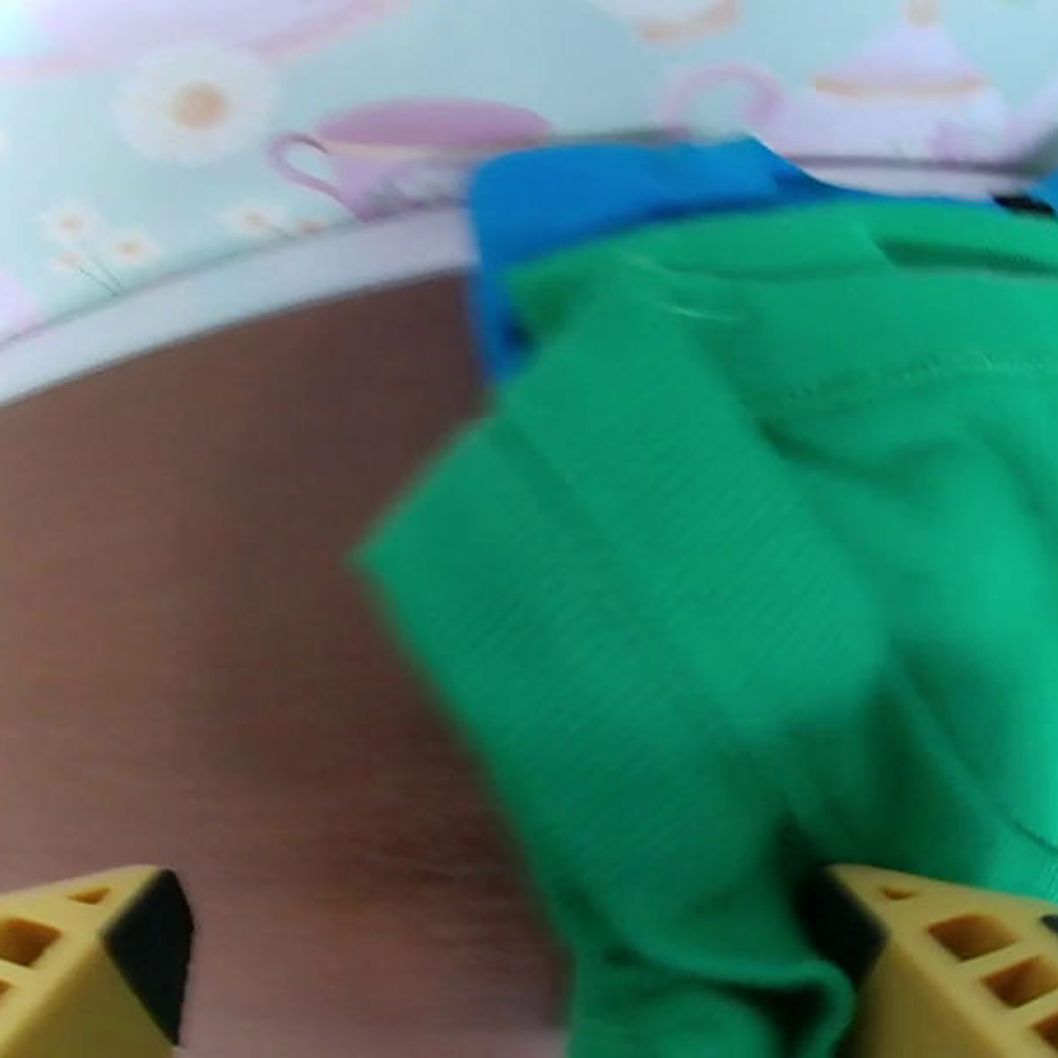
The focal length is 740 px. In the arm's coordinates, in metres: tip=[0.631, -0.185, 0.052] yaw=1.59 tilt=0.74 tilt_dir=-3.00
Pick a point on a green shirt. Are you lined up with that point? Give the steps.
Green shirt: at (714, 677)
Going straight down, the gripper lands at: (541, 867)
Error right in the image ≈ 0.023 m
Error up in the image ≈ 0.031 m
Image right, in the arm's axes = (cos(yaw), sin(yaw)) = (cos(1.59), sin(1.59)) = (-0.019, 1.000)
Image up, in the arm's axes = (-sin(yaw), cos(yaw)) = (-1.000, -0.019)
Move = error right · image right + error up · image up = 0.023 · (-0.019, 1.000) + 0.031 · (-1.000, -0.019) = (-0.031, 0.022) m
Target = tip + move = (0.631, -0.185) + (-0.031, 0.022) = (0.600, -0.163) m
Length of the move = √((-0.031)² + 0.022²) = 0.038 m
Lined up (within 0.02 m)? 0.038 ≥ 0.02, so no
